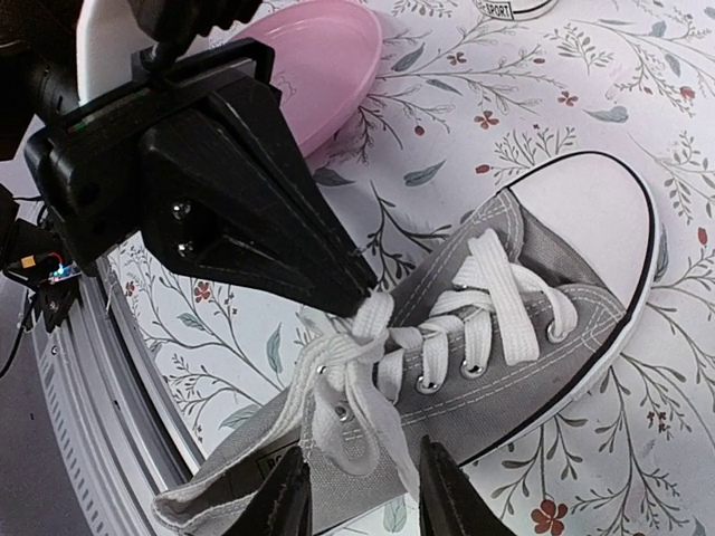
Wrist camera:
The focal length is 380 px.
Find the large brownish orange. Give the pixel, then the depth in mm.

I don't see the large brownish orange anywhere in the frame.

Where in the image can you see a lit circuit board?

<63, 270>

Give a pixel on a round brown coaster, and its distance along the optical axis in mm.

I don't see a round brown coaster.

